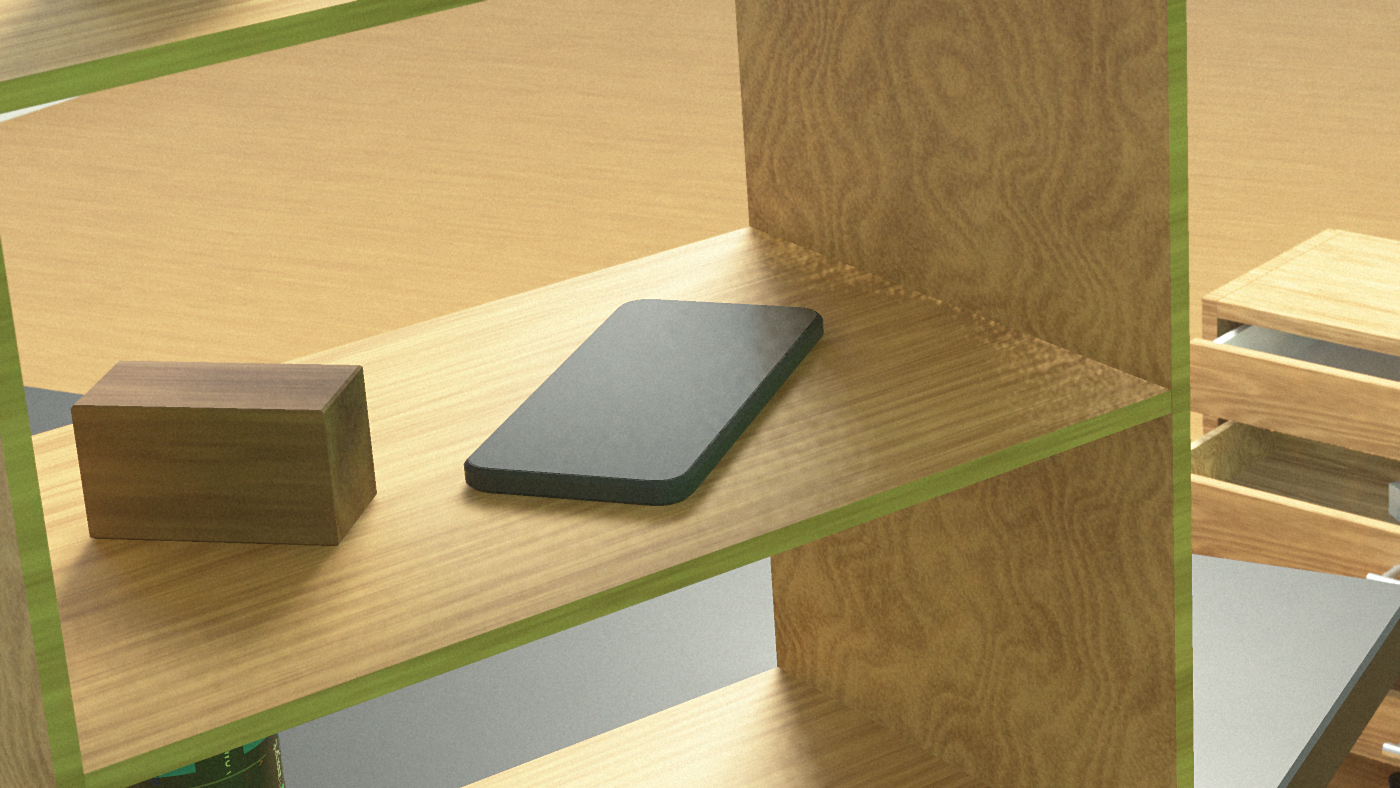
Operator: depth of the phone located at (646, 403)
Answer in centimeters. Roughly is fine. Format: JSON
Robot: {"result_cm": 101}
Operator: depth of the block located at (225, 452)
Answer in centimeters. Roughly is fine. Format: JSON
Robot: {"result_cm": 94}
Operator: depth of the surface at (47, 124)
Answer in centimeters. Roughly is fine. Format: JSON
Robot: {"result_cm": 505}
Operator: depth of the surface at (711, 749)
Answer in centimeters. Roughly is fine. Format: JSON
Robot: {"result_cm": 120}
Operator: depth of the surface at (995, 749)
Answer in centimeters. Roughly is fine. Format: JSON
Robot: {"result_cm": 115}
Operator: depth of the surface at (333, 498)
Answer in centimeters. Roughly is fine. Format: JSON
Robot: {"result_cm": 93}
